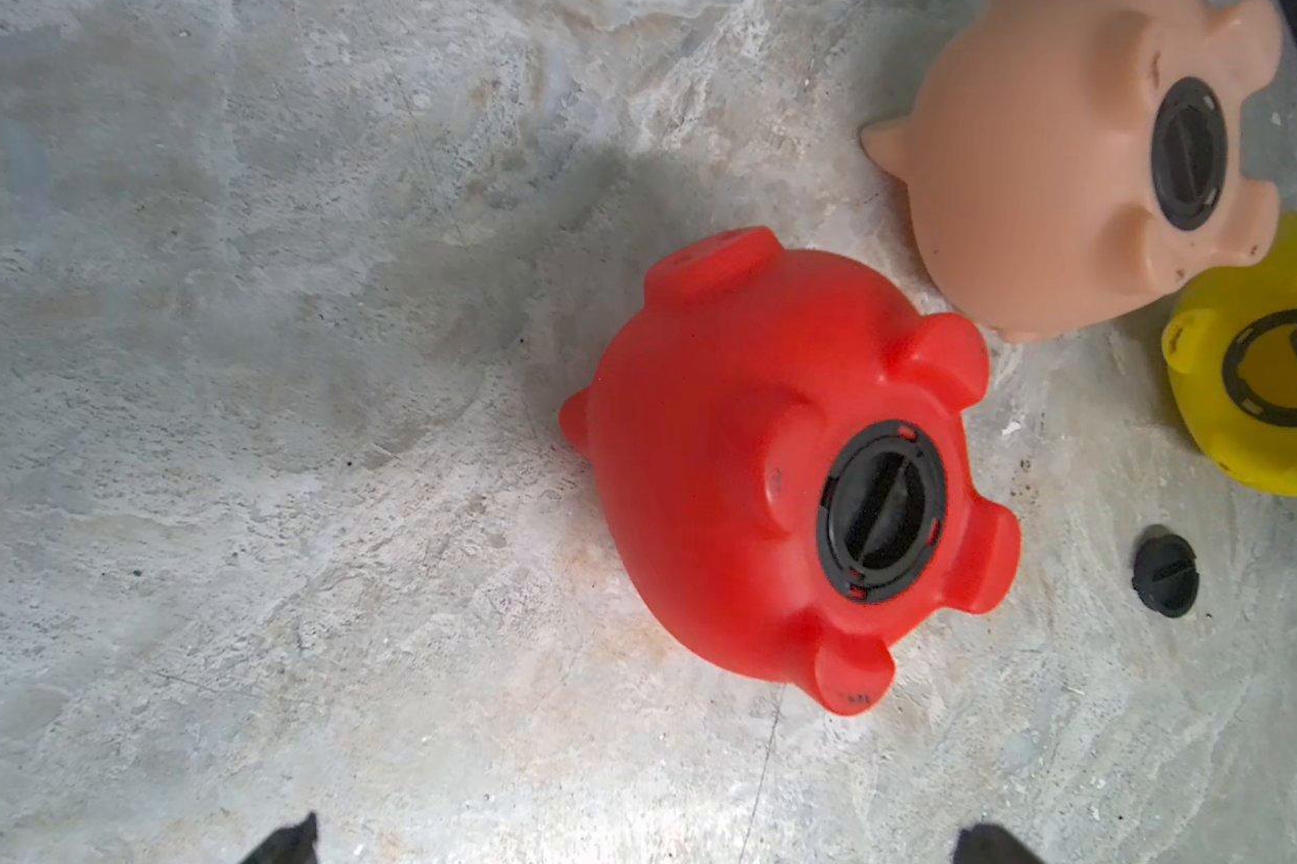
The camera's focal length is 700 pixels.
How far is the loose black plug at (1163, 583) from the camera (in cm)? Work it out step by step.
Real size ≈ 3.7 cm
Endpoints: (1158, 612), (1172, 532)
Size in pixels = √((1172 − 1158)² + (612 − 532)²) = 81 px
Distance from the camera = focal length × real size ÷ size in pixels = 700 × 3.7 ÷ 81 = 32.0 cm
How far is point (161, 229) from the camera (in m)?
0.204
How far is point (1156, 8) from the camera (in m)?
0.211
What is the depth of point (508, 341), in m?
0.237
